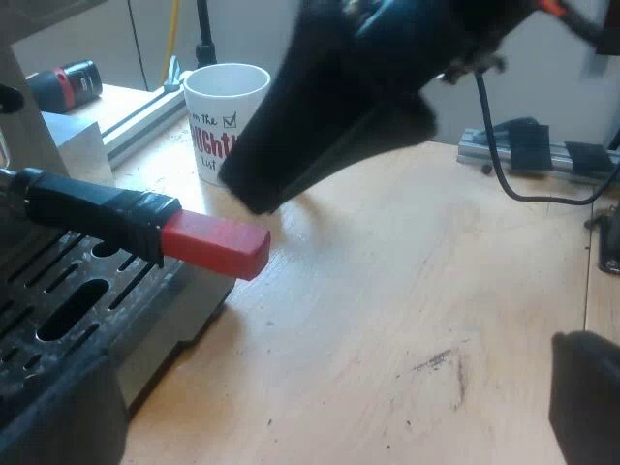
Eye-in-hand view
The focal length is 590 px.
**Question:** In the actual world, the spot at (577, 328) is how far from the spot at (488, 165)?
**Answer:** around 0.229 meters

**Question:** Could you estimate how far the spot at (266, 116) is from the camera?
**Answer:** around 0.214 meters

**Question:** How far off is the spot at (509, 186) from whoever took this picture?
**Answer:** around 0.554 meters

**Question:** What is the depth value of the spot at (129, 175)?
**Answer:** around 0.592 meters

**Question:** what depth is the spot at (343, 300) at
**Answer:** around 0.446 meters

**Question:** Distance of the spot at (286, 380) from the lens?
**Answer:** around 0.386 meters

